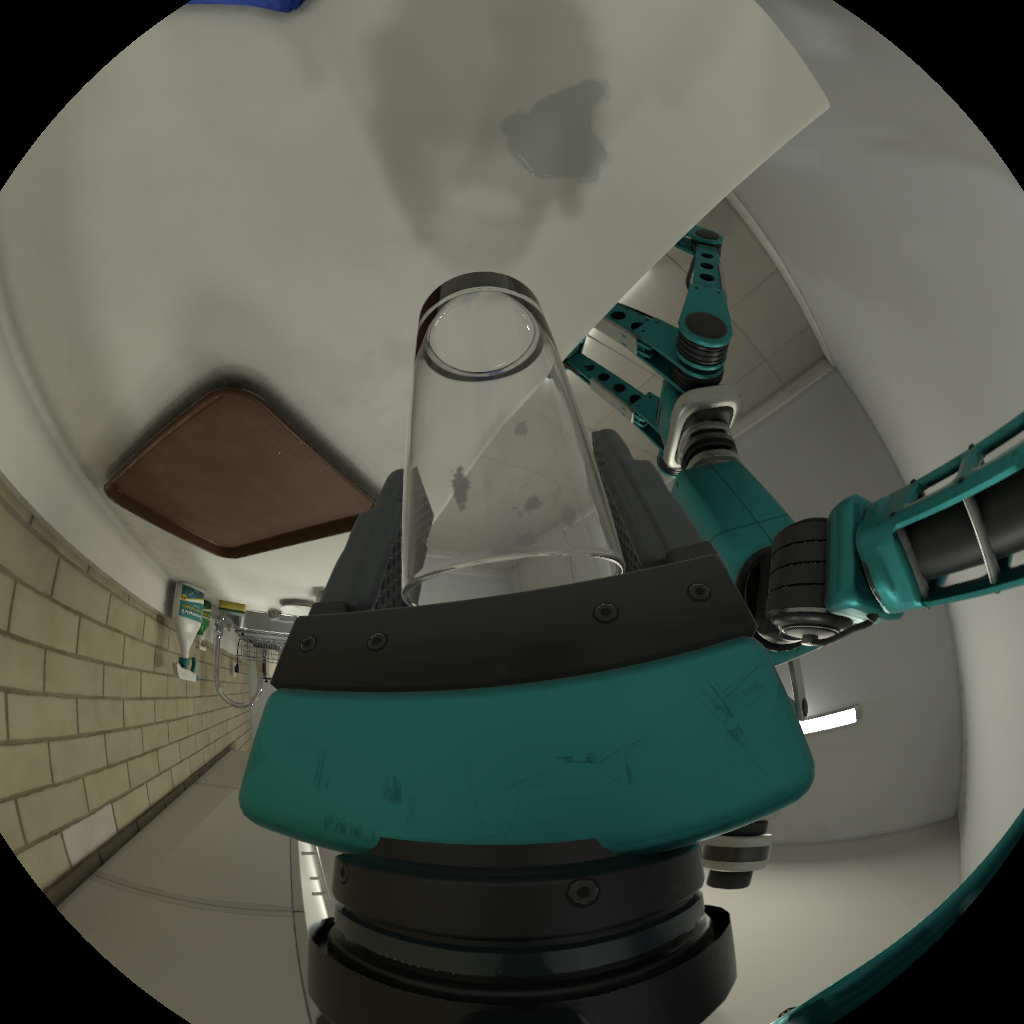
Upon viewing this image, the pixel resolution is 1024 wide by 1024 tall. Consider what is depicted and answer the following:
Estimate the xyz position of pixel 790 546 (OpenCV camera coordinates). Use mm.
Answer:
(234, 29, 243)

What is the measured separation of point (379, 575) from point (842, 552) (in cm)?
28.0

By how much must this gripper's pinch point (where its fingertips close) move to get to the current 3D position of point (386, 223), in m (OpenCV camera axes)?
(-0.077, -0.168, 0.017)

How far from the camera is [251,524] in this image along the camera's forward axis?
47.9cm

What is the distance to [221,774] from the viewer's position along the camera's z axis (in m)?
0.802

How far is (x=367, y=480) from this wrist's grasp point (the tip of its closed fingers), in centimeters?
33.0

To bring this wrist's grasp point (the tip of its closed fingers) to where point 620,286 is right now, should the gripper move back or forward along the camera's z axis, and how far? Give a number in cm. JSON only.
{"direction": "forward", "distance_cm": 8.0}

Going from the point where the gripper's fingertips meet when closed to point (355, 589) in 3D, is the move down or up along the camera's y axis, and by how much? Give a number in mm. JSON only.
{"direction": "down", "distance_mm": 36}

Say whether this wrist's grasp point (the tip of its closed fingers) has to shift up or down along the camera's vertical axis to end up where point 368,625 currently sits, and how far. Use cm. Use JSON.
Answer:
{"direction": "down", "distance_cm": 3.8}

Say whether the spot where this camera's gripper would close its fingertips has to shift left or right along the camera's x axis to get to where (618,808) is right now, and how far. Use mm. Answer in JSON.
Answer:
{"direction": "right", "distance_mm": 16}

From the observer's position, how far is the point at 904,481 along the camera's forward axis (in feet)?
3.170

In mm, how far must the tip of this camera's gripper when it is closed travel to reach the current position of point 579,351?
853

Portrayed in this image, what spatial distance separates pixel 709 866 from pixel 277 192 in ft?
2.338

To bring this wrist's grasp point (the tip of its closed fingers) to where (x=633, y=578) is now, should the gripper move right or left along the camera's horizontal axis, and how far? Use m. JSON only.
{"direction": "right", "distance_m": 0.026}

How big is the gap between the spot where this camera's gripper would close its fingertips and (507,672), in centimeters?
10.6

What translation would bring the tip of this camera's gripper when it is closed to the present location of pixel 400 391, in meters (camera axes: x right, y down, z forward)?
(-0.099, -0.095, 0.157)

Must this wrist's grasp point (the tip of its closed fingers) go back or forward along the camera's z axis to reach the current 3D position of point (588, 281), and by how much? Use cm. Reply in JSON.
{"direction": "forward", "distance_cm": 7.6}

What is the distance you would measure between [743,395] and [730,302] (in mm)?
685

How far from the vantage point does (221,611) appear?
2.874ft

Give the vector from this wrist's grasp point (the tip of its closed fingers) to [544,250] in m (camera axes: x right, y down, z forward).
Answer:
(0.025, -0.164, 0.051)
